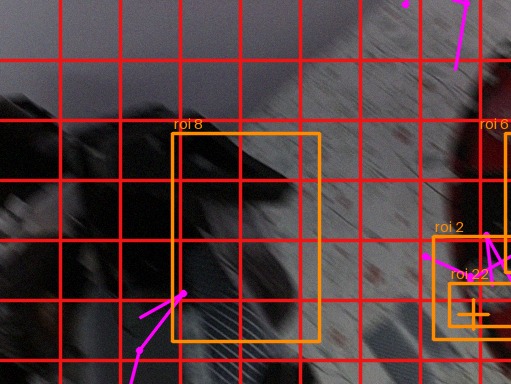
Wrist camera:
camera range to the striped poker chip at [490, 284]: 9.7 inches.
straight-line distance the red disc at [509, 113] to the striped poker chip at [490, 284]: 6.9 inches.
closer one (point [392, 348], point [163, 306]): Point [163, 306].
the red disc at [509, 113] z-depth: 11.6 inches.
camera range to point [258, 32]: 22.3 inches.
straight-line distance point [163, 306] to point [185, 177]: 3.0 inches.
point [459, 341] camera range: 10.3 inches.
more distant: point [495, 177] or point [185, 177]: Point [495, 177].
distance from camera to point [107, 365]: 25.0 inches.
